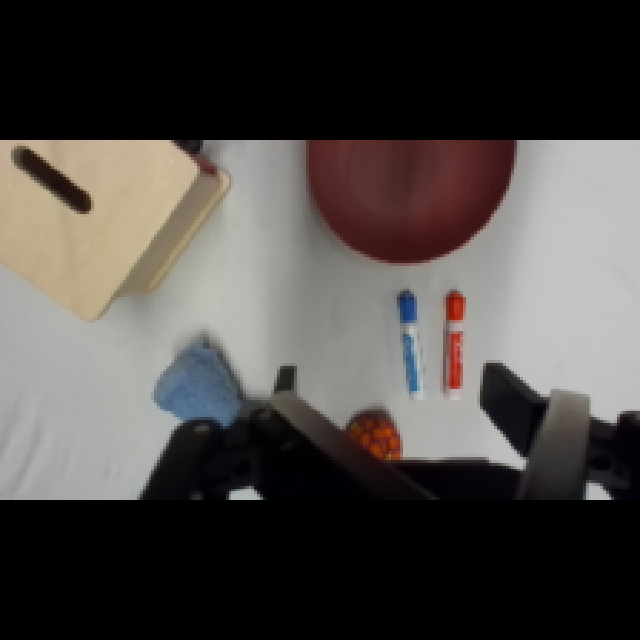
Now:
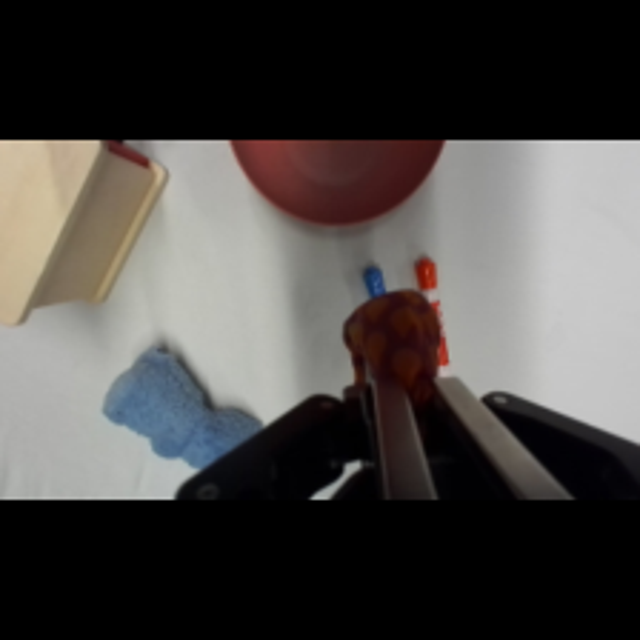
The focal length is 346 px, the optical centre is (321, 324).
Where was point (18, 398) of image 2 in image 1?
[58, 369]
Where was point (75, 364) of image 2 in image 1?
[118, 344]
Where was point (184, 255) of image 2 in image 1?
[236, 259]
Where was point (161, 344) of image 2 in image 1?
[203, 338]
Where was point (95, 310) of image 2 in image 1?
[144, 297]
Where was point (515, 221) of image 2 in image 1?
[541, 271]
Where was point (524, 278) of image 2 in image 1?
[538, 322]
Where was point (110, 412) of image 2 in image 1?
[160, 401]
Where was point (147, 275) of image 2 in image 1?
[198, 273]
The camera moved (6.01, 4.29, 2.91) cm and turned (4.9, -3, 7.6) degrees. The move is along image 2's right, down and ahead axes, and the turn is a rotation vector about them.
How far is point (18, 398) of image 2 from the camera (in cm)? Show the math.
Same point in image 1: (58, 369)
Lens distortion: small
With the camera's turn undone = (58, 369) rotated by (-4.9, 3, -7.6) degrees = (91, 430)
Disparity in x = 91 - 18 = 73 px
Pixels from centre = 91 - 321 = -230 px
Depth = (focal length * move right - pixels from centre * move ahead) / disparity = (346 * 6.01 - (-230) * 2.91) / 73 = (2079.46 - (-669.3)) / 73 = 2748.76 / 73 = 37.7 cm
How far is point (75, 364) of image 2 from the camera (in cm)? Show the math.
Same point in image 1: (118, 344)
Lens distortion: small
With the camera's turn undone = (118, 344) rotated by (-4.9, 3, -7.6) degrees = (146, 398)
Disparity in x = 146 - 75 = 71 px
Pixels from centre = 146 - 321 = -175 px
Depth = (focal length * move right - pixels from centre * move ahead) / disparity = (346 * 6.01 - (-175) * 2.91) / 71 = (2079.46 - (-509.25)) / 71 = 2588.71 / 71 = 36.5 cm
